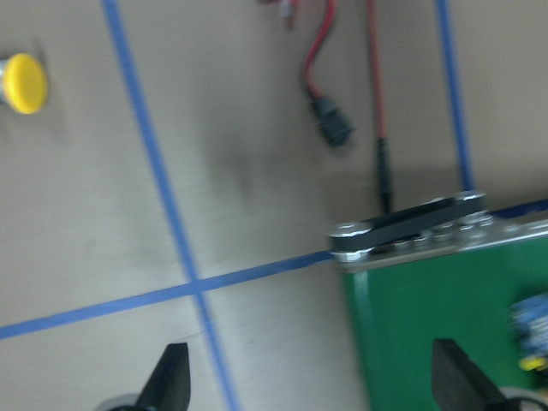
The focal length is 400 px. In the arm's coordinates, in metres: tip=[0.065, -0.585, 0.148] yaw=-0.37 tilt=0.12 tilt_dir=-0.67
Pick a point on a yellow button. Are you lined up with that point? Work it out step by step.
Yellow button: at (23, 80)
Where the gripper would land: (271, 251)
Offset right in the picture ≈ -0.161 m
Offset up in the picture ≈ 0.127 m
Picture right, in the arm's axes = (cos(yaw), sin(yaw)) = (cos(-0.37), sin(-0.37)) = (0.932, -0.362)
Picture up, in the arm's axes = (-sin(yaw), cos(yaw)) = (0.362, 0.932)
Move = offset right * picture right + offset up * picture up = -0.161 * (0.932, -0.362) + 0.127 * (0.362, 0.932) = (-0.104, 0.177) m
New position = tip + move = (0.065, -0.585) + (-0.104, 0.177) = (-0.039, -0.408) m
Distance to move = sqrt((-0.104)^2 + 0.177^2) = 0.205 m
Lined up (within 0.02 m)? 0.205 >= 0.02, so no
